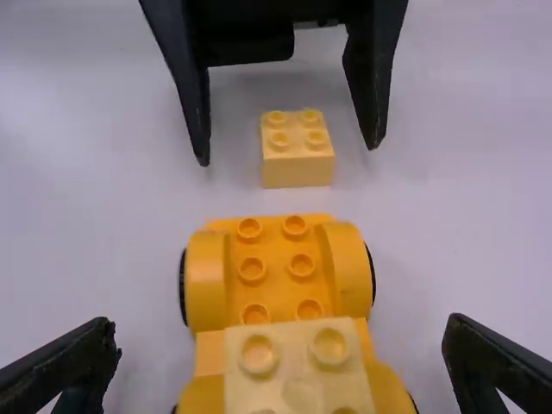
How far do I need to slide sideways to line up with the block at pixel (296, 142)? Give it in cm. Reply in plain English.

0.8 cm to the right, approximately.

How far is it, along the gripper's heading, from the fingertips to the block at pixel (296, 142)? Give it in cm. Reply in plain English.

The block at pixel (296, 142): 8.3 cm.

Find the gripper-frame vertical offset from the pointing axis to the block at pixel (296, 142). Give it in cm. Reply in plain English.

3.3 cm up.

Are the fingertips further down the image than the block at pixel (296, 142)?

Yes.

